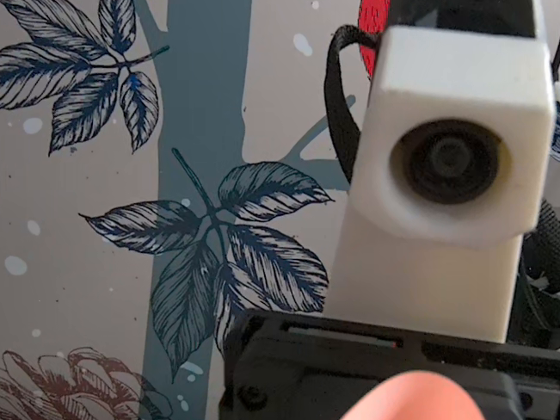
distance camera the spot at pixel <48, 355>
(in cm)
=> About 75.0 centimetres from the camera.
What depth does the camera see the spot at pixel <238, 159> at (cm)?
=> The spot at pixel <238, 159> sits about 68.7 centimetres away.
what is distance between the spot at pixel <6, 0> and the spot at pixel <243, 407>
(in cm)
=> Roughly 60.1 centimetres.
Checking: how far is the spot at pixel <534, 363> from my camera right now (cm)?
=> 14.7 centimetres, roughly.
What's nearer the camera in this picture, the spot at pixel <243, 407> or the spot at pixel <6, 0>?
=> The spot at pixel <243, 407>, I think.
